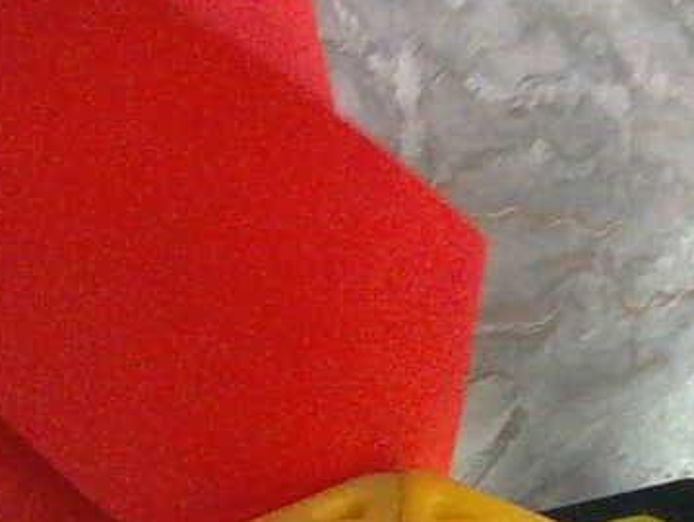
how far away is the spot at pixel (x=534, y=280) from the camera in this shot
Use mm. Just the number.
142
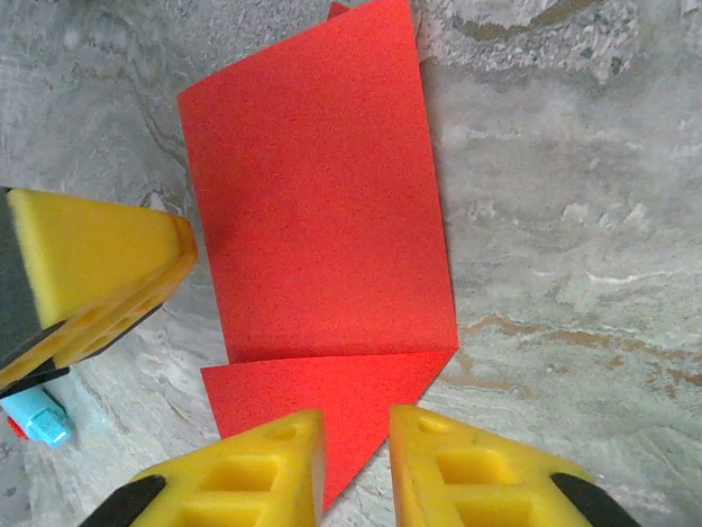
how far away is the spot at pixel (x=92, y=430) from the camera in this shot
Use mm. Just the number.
362
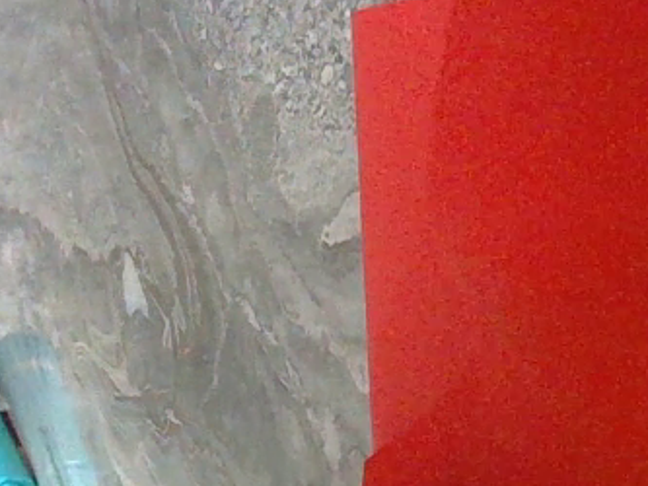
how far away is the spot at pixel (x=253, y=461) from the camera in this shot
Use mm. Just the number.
152
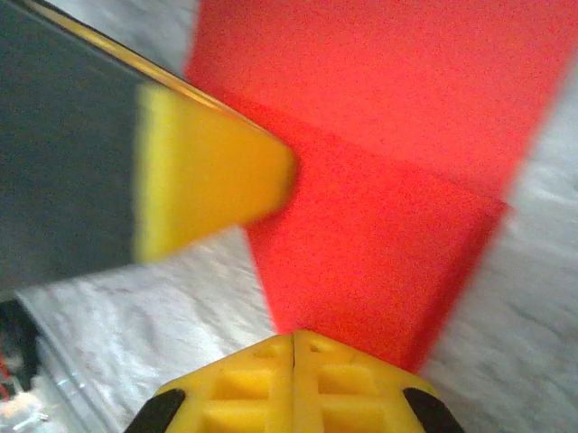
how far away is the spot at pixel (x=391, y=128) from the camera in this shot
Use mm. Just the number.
77
